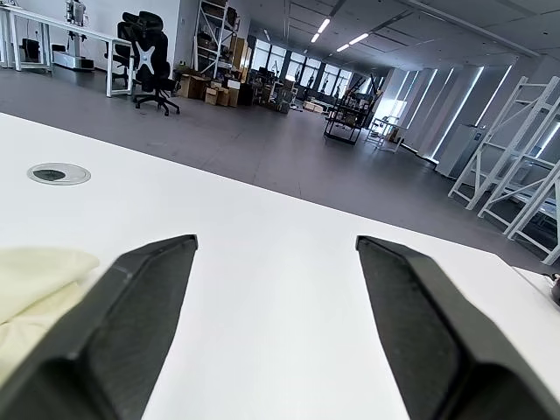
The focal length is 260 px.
(1) distance from camera to the spot at pixel column 213, row 206?
Solution: 357 mm
(2) Which is nearer to the camera, would you say: the shirt at column 34, row 281 or the spot at pixel column 110, row 300?
Solution: the spot at pixel column 110, row 300
(3) For this image, is the camera closer to the spot at pixel column 115, row 184 or not, when compared with the spot at pixel column 181, row 247?
Solution: no
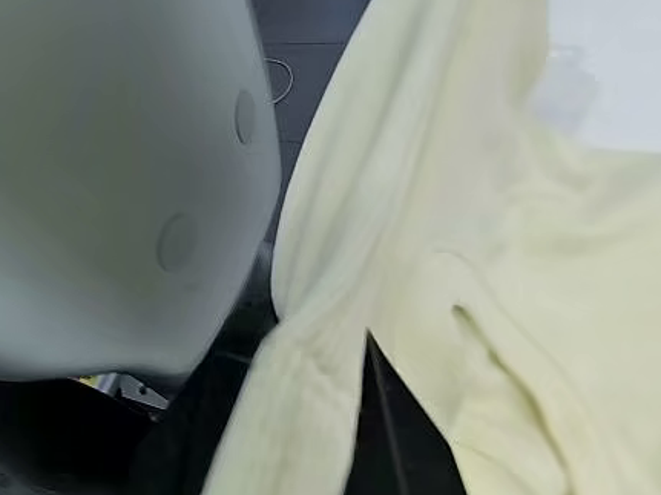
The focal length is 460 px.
(4) distance from camera to the spot at pixel column 339, row 363?
Solution: 66 mm
(5) Which is nearer to the camera, would you say: the spot at pixel column 566, row 112 or the spot at pixel column 529, row 431?
Solution: the spot at pixel column 529, row 431
(6) For this image, is the camera closer to the spot at pixel column 647, row 233 or not, when compared with the spot at pixel column 339, row 143?
Solution: no
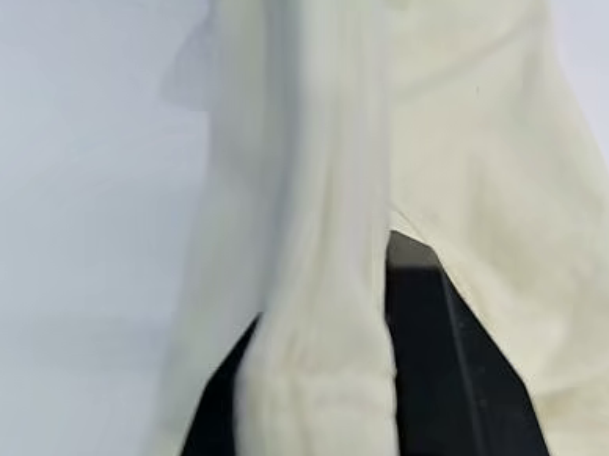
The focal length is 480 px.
(7) distance from camera to the spot at pixel column 531, row 22?
Solution: 203 mm
(8) Which is nearer to the camera, would you say: the spot at pixel column 443, row 201 or the spot at pixel column 506, row 376?
Solution: the spot at pixel column 506, row 376
(9) For this image, is the camera closer to the spot at pixel column 143, row 123 or not, when compared with the spot at pixel column 462, row 159?
Solution: no
